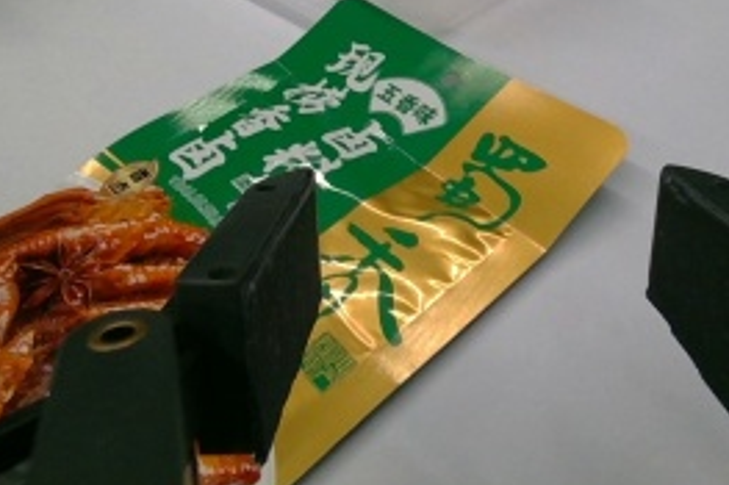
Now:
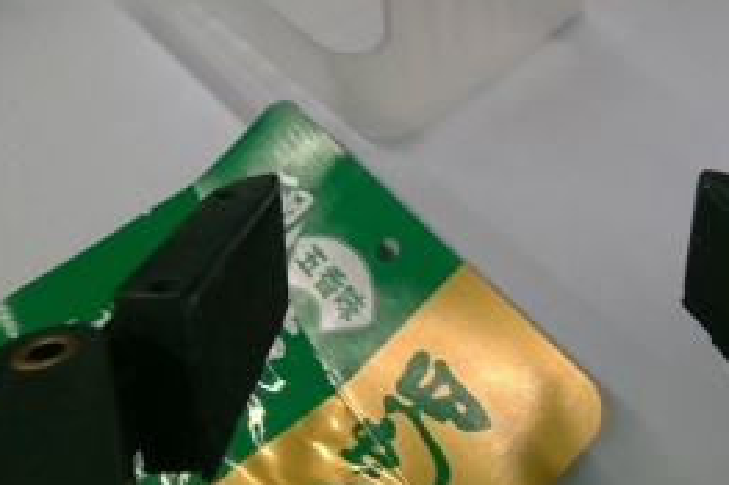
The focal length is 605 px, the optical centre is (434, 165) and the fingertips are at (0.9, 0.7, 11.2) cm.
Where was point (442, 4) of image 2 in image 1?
out of view
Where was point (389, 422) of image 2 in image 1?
[469, 178]
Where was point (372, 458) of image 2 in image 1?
[459, 199]
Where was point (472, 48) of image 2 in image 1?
out of view
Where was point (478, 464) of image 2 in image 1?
[540, 188]
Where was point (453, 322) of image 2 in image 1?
[510, 111]
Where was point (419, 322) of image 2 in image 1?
[483, 117]
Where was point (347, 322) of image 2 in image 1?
[425, 125]
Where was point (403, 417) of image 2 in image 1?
[479, 173]
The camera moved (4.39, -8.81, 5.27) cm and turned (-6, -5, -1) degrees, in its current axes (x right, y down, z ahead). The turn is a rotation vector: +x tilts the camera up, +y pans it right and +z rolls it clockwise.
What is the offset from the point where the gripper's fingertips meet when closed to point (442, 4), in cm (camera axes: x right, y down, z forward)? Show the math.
In image 1: out of view, so can't triangulate
Estimated depth ≈ 20.0 cm
Right of the camera = (x - centre x) · depth / focal length = (442 - 434) · 20.0 / 605 = 0.3 cm
Down from the camera = (y - centre y) · depth / focal length = (4 - 165) · 20.0 / 605 = -5.3 cm
Offset = (right, down, depth) - fingertips = (0.3, -5.3, 20.0) - (0.9, 0.7, 11.2) = (-0.6, -6.0, 8.8) cm
If I closed now, would that point be between the fingertips? no
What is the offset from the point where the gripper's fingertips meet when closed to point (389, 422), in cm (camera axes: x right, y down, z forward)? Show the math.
In image 1: (469, 178)
Lens distortion: small
With the camera's turn undone = (469, 178) rotated by (6, 5, 1) degrees = (523, 115)
Disparity in y = 115 - 422 = -307 px
Pixels from centre = 115 - 165 = -50 px
Depth = (focal length · move down - pixels from centre · move ahead) / disparity = (605 · (-8.81) - (-50) · 5.27) / (-307) = (-5330.05 - (-263.5)) / (-307) = -5066.55 / (-307) = 16.5 cm
Right of the camera = (x - centre x) · depth / focal length = (389 - 434) · 16.5 / 605 = -1.2 cm
Down from the camera = (y - centre y) · depth / focal length = (422 - 165) · 16.5 / 605 = 7.0 cm
Offset = (right, down, depth) - fingertips = (-1.2, 7.0, 16.5) - (0.9, 0.7, 11.2) = (-2.1, 6.3, 5.3) cm
If I closed now, would that point be between the fingertips? no
